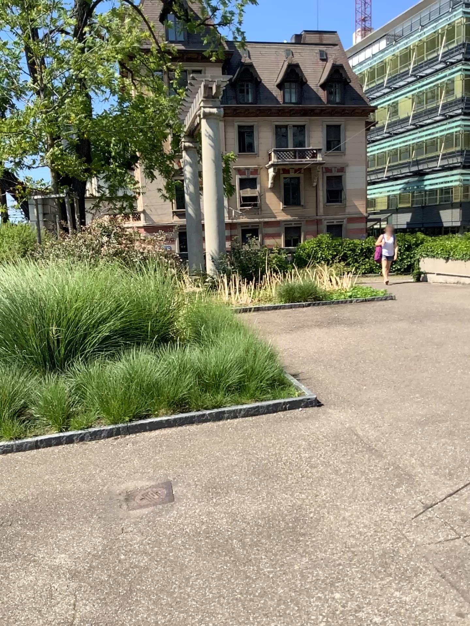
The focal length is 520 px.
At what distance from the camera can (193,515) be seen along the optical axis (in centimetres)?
275

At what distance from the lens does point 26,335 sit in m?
4.49

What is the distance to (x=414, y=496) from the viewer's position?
276 centimetres

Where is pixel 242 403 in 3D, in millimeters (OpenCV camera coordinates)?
(69, 805, 4285)

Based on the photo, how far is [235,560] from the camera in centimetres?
234

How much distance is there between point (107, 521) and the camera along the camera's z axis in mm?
2771

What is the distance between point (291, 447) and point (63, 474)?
4.93ft

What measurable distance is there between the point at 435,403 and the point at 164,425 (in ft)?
7.02

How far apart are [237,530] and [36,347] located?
283 cm

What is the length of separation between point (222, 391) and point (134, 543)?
6.60 ft

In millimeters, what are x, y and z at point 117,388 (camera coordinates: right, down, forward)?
(-932, 663, 4156)

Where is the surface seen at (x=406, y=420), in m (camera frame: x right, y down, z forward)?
(1.26, 0.84, 3.80)

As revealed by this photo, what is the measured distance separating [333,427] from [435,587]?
1.75m

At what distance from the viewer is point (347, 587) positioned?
6.93 feet

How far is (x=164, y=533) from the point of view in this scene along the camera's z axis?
2609 mm

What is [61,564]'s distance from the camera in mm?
2402

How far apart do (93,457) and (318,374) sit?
231 cm

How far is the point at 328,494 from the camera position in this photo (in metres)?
2.86
